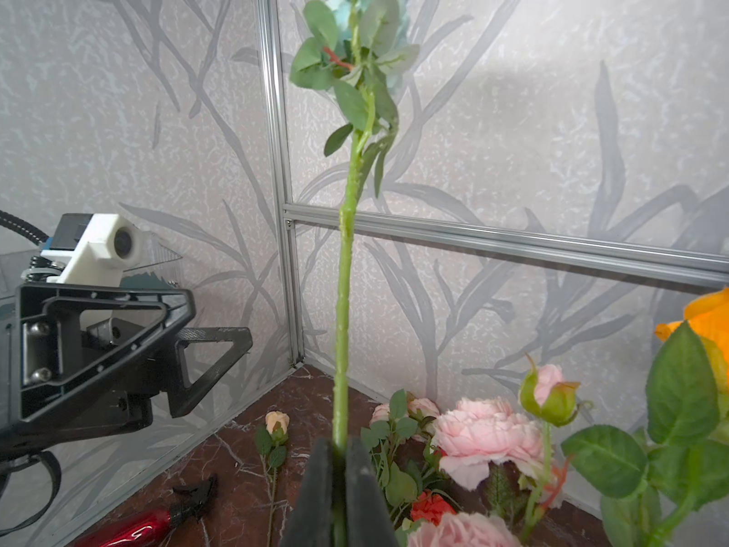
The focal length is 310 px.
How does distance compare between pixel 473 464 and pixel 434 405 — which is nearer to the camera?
pixel 473 464

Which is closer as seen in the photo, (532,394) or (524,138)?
(532,394)

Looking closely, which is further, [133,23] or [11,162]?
[133,23]

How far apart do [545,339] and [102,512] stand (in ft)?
2.581

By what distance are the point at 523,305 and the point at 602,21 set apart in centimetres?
34.9

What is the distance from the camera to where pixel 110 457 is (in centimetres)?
53.5

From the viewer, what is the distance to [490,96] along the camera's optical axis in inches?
18.37

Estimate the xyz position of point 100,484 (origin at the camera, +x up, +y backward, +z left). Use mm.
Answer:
(-373, -528, 497)

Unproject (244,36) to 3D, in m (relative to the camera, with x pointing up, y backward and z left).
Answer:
(0.448, -0.605, 0.244)

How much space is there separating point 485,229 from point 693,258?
0.707 feet

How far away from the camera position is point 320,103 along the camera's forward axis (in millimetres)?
626

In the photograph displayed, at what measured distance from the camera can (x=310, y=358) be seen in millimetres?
871

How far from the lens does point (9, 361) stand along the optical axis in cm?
12.6

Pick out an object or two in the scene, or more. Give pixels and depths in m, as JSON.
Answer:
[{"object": "red spray bottle", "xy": [146, 525], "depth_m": 0.421}]

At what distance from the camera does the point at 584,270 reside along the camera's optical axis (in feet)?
1.525

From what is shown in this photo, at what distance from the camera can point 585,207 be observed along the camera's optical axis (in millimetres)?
445

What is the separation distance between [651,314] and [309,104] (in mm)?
651

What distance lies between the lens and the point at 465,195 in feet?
1.719
